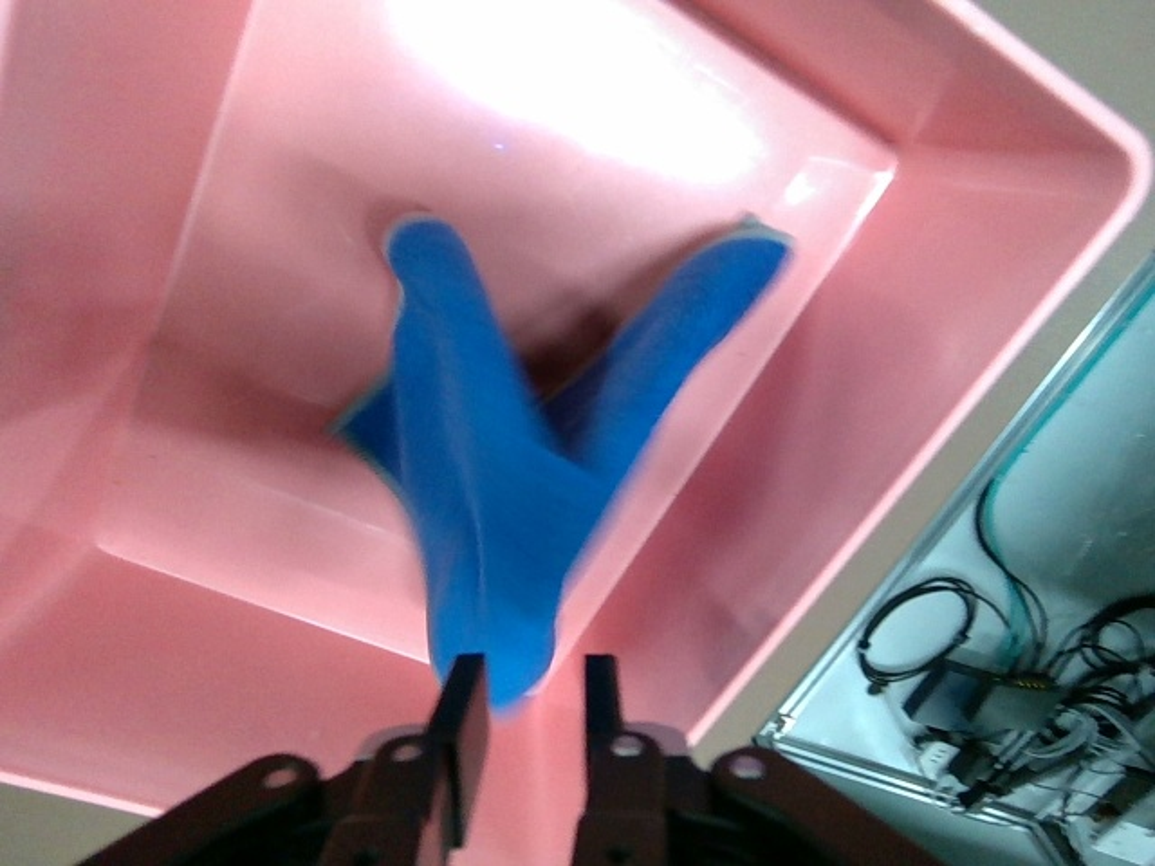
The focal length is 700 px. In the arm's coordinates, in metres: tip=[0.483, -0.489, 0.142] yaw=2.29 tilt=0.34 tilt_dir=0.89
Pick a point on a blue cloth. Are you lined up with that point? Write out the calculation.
Blue cloth: pixel (508, 479)
Spot straight below the gripper: (532, 540)
Error right in the image ≈ -0.006 m
Error up in the image ≈ 0.022 m
Image right, in the arm's axes = (cos(yaw), sin(yaw)) = (cos(2.29), sin(2.29)) = (-0.659, 0.752)
Image up, in the arm's axes = (-sin(yaw), cos(yaw)) = (-0.752, -0.659)
Move = error right · image right + error up · image up = -0.006 · (-0.659, 0.752) + 0.022 · (-0.752, -0.659) = (-0.013, -0.019) m
Target = tip + move = (0.483, -0.489) + (-0.013, -0.019) = (0.470, -0.508) m
Distance to move = √((-0.013)² + (-0.019)²) = 0.023 m
Lined up (within 0.02 m)? 0.023 ≥ 0.02, so no
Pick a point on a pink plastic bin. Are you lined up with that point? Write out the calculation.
Pink plastic bin: pixel (213, 605)
Spot straight below the gripper: (532, 540)
Error right in the image ≈ -0.144 m
Error up in the image ≈ -0.075 m
Image right, in the arm's axes = (cos(yaw), sin(yaw)) = (cos(2.29), sin(2.29)) = (-0.659, 0.752)
Image up, in the arm's axes = (-sin(yaw), cos(yaw)) = (-0.752, -0.659)
Move = error right · image right + error up · image up = -0.144 · (-0.659, 0.752) + (-0.075) · (-0.752, -0.659) = (0.151, -0.059) m
Target = tip + move = (0.483, -0.489) + (0.151, -0.059) = (0.634, -0.548) m
Distance to move = √(0.151² + (-0.059)²) = 0.162 m
Lined up (within 0.02 m)? 0.162 ≥ 0.02, so no
